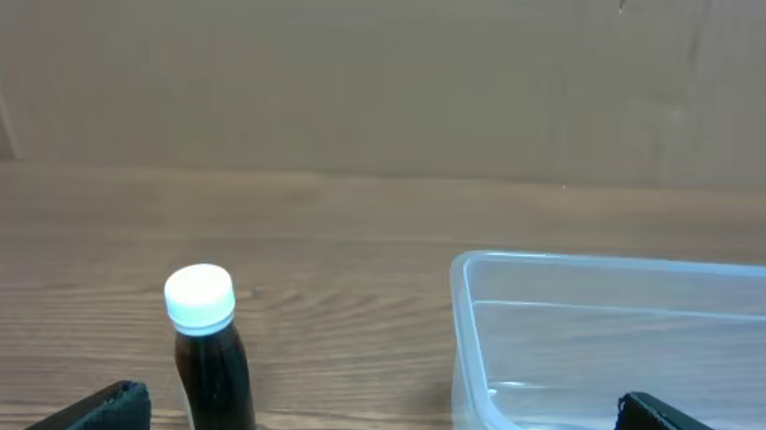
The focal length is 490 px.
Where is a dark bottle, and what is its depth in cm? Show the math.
Position in the image: (201, 297)
Edge pixels: (180, 377), (246, 364)
Size in the image = √((246 - 180)² + (377 - 364)²) = 67 px
Physical size ≈ 3.0 cm
Distance = focal length × physical size / size in the image = 490 × 3.0 / 67 = 21.9 cm
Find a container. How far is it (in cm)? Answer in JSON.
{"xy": [727, 339], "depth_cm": 28.4}
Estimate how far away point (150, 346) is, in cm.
33.9
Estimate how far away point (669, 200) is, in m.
0.600
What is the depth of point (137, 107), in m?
0.585
